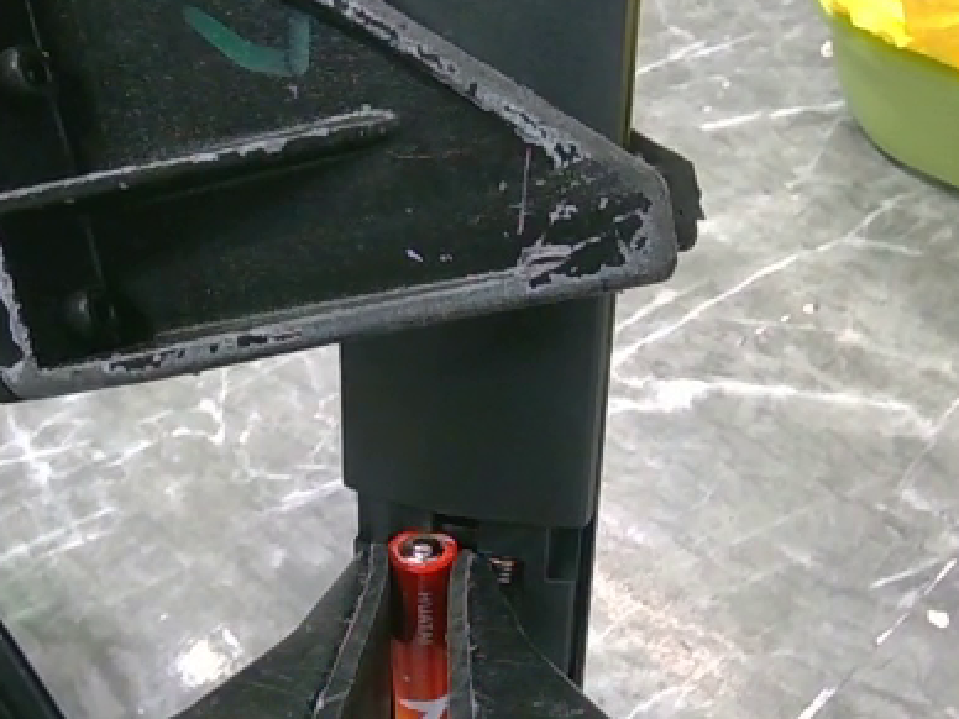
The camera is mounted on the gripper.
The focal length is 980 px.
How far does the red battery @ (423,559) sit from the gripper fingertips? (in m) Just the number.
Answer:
0.011
